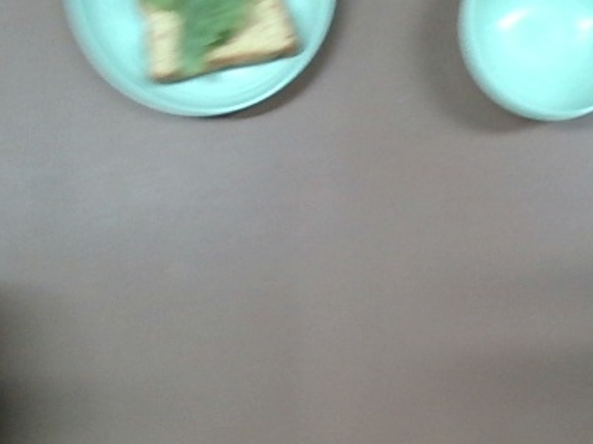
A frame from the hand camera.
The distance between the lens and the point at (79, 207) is 0.537 meters.
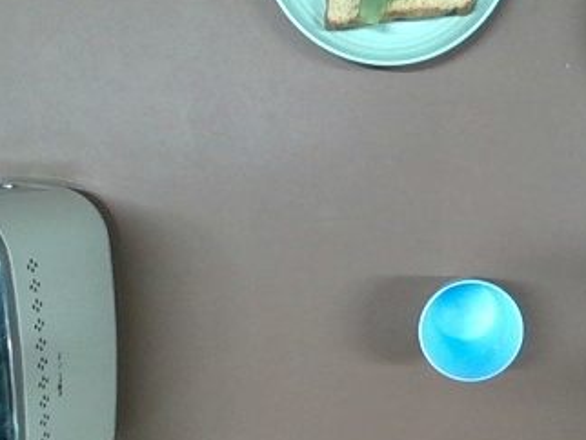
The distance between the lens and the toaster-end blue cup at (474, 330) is 0.576 meters.
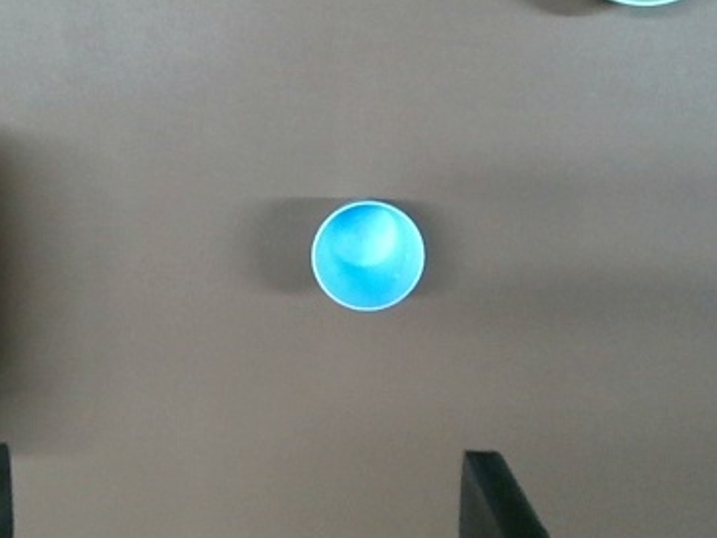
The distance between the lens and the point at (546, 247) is 0.625 meters.
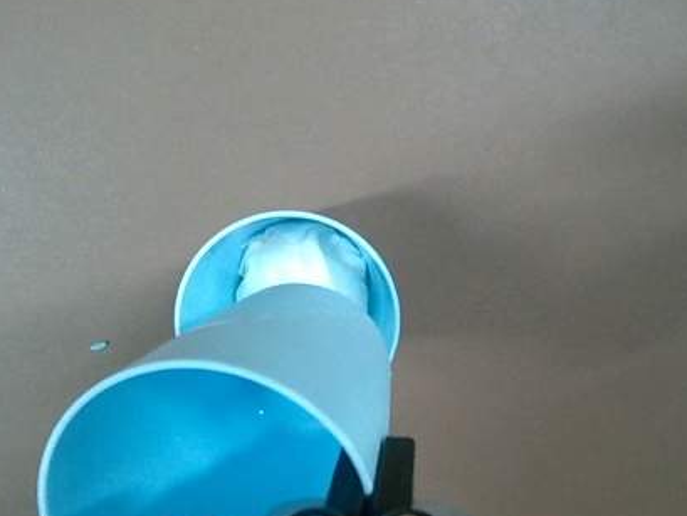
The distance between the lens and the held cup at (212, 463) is 0.197 meters.
